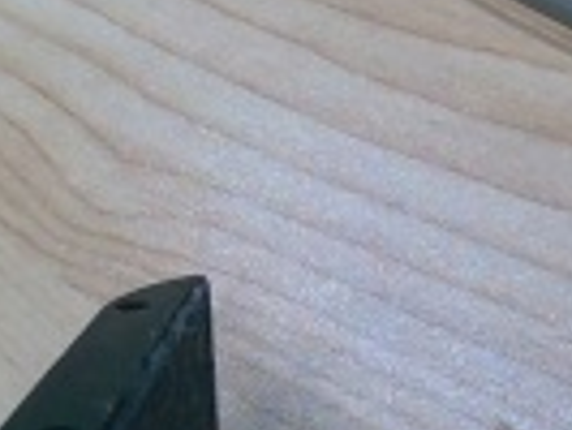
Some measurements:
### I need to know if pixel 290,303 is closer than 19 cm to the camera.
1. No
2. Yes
2. Yes

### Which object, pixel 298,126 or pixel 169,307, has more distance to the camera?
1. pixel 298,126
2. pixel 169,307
1. pixel 298,126

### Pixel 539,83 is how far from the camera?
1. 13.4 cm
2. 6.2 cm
1. 13.4 cm

